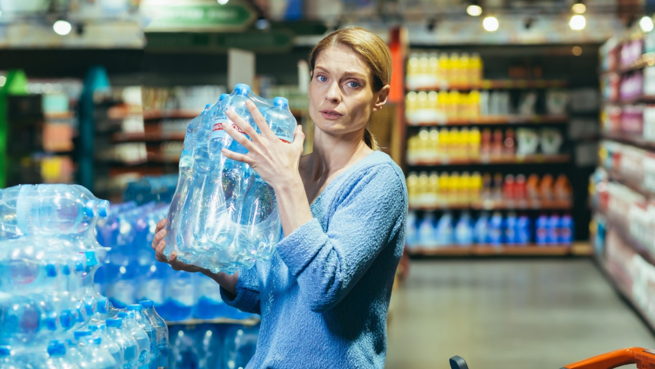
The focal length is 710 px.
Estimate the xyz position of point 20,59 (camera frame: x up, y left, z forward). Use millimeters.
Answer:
(1526, 3748, 8719)

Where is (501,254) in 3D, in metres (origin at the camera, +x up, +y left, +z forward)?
(-0.92, -2.30, 9.43)

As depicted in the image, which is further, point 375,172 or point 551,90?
point 551,90

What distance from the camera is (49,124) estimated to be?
8586mm

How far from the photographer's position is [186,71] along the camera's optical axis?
30.7 ft

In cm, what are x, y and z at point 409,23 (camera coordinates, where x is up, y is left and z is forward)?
(208, -107, 929)

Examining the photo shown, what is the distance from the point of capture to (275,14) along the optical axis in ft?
28.3

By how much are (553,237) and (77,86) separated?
639 cm

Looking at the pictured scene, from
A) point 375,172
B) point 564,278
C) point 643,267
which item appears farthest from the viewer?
point 564,278

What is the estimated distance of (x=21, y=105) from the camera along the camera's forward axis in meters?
8.36

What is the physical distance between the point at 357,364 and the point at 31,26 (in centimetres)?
827

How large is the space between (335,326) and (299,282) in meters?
0.16

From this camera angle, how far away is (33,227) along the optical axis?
1952 millimetres

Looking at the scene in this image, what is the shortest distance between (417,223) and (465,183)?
82 cm

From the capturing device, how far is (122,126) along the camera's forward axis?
9508 mm

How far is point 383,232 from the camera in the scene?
1.52 m

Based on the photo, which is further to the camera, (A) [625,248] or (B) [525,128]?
(B) [525,128]

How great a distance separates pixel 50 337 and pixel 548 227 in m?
8.21

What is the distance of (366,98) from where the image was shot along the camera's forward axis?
1.64 m

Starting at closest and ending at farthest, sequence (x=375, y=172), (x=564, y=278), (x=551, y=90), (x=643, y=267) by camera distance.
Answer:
(x=375, y=172), (x=643, y=267), (x=564, y=278), (x=551, y=90)

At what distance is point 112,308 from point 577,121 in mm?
8449

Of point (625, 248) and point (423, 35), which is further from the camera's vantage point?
point (423, 35)

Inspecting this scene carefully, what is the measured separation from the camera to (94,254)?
1.93 metres
